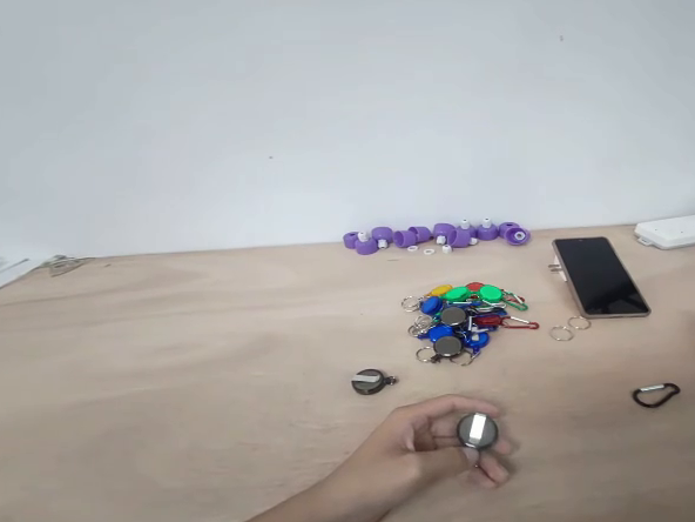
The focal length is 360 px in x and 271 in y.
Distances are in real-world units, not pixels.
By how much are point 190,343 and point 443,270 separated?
347 mm

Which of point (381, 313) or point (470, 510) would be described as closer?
point (470, 510)

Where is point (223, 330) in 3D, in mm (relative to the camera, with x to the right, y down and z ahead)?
(-145, 115, 500)

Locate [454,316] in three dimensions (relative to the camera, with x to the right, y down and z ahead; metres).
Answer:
(0.121, 0.084, 0.394)

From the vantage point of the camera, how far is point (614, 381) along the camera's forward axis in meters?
0.299

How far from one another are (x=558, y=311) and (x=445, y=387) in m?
0.185

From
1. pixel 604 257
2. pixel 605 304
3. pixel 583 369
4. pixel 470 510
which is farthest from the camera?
pixel 604 257

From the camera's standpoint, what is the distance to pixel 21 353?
53.6cm

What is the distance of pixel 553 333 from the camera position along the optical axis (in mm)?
370

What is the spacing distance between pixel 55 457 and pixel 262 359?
190 millimetres

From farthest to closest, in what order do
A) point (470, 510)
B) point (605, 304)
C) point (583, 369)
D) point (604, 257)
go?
point (604, 257) > point (605, 304) > point (583, 369) > point (470, 510)

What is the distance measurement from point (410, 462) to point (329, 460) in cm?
11.4

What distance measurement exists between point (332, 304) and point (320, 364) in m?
0.115

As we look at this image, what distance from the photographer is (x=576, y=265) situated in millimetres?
429

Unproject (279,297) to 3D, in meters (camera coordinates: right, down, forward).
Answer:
(-0.087, 0.068, 0.543)

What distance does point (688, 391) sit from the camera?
27.1cm

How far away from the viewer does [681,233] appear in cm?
46.3

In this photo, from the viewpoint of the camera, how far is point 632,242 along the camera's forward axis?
1.632 ft

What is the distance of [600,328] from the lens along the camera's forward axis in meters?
0.361

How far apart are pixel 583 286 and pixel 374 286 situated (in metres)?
0.282

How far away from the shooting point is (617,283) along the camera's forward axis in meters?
0.394

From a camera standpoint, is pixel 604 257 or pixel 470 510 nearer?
pixel 470 510
